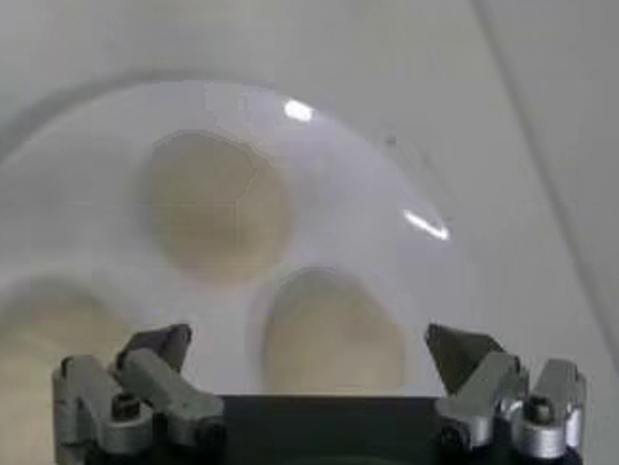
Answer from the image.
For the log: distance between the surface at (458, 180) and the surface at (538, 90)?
Straight line: 12.8 cm.

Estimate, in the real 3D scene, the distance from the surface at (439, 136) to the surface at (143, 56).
Roughly 20.7 cm in a straight line.

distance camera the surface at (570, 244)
That's 46.0 cm.

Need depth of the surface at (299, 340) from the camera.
It's 34.5 cm away.

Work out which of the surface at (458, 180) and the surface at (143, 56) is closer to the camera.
The surface at (143, 56) is the nearer one.

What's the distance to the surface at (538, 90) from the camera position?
49.5 cm or so.

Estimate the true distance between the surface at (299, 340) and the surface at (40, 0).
Close to 23.7 cm.

